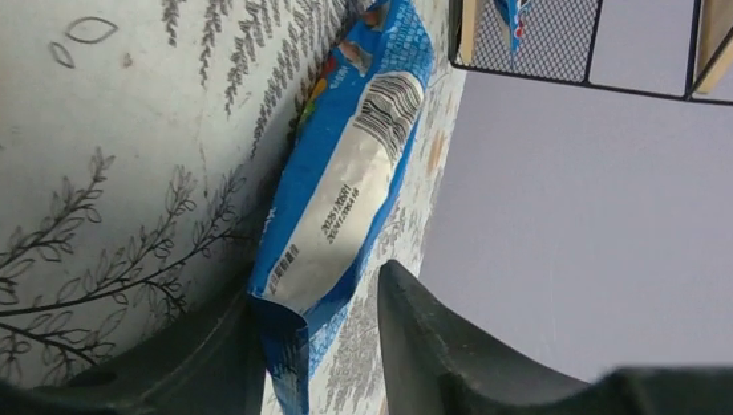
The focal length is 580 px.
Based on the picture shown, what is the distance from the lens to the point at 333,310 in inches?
5.20

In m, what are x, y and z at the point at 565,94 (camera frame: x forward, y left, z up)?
(0.623, -0.209, 0.120)

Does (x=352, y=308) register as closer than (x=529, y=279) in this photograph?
Yes

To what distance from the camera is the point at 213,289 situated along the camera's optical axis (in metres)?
0.13

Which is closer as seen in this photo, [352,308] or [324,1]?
[324,1]

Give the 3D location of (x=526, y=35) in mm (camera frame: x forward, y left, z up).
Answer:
(420, -114, 124)

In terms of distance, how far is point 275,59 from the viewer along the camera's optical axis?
130 millimetres

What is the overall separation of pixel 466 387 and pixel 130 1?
0.224 feet

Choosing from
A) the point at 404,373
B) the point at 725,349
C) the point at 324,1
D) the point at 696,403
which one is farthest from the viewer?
the point at 725,349

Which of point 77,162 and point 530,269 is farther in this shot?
point 530,269

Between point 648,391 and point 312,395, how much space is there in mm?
225

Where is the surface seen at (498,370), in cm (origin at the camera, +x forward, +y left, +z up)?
(7.9, -1.8, -2.2)

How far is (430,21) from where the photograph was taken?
0.32m

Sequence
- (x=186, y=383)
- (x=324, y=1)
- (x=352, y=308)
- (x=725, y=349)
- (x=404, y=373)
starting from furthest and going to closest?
(x=725, y=349)
(x=352, y=308)
(x=324, y=1)
(x=404, y=373)
(x=186, y=383)

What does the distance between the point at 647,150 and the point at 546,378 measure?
0.60 m

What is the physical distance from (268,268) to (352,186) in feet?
0.09

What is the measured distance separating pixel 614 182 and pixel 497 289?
0.16 metres

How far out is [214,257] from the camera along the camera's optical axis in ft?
0.40

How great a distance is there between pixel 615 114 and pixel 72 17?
62.3 centimetres

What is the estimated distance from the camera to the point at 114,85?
0.260 feet

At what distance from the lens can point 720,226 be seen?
0.59 meters

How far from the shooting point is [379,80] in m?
0.15

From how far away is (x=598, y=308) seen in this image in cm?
59.8
